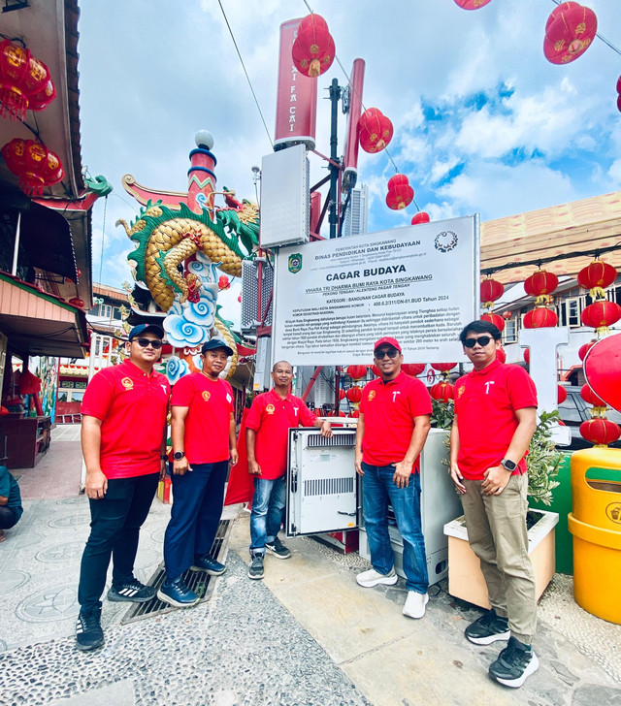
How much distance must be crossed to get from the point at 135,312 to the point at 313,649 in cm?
616

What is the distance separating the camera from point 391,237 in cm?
389

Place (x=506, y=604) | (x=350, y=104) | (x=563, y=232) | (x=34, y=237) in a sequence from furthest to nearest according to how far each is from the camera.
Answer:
(x=34, y=237)
(x=350, y=104)
(x=563, y=232)
(x=506, y=604)

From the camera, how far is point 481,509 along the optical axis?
226cm

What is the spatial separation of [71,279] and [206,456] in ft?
31.9

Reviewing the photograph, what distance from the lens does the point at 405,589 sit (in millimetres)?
2793

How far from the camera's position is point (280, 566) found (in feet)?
10.3

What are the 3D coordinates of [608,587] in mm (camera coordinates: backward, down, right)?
(-2367, 1578, 2009)

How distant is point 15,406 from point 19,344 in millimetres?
1605

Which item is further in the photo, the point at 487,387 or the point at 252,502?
the point at 252,502

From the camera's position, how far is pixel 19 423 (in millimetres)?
7406

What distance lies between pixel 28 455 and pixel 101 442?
720cm

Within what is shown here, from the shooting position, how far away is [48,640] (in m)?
2.11

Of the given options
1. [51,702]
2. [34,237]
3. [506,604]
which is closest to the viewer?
[51,702]

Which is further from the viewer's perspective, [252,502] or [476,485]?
[252,502]

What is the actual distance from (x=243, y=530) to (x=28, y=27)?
17.3ft

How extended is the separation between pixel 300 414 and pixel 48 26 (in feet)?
13.5

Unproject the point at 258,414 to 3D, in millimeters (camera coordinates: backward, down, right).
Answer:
(-3260, 571, -481)

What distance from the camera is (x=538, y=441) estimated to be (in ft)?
9.56

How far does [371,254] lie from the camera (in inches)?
157

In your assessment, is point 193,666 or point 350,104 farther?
point 350,104

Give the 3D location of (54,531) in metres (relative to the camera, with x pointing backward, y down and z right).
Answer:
(-3.81, 1.94, -2.77)

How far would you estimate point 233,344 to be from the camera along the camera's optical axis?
626 centimetres
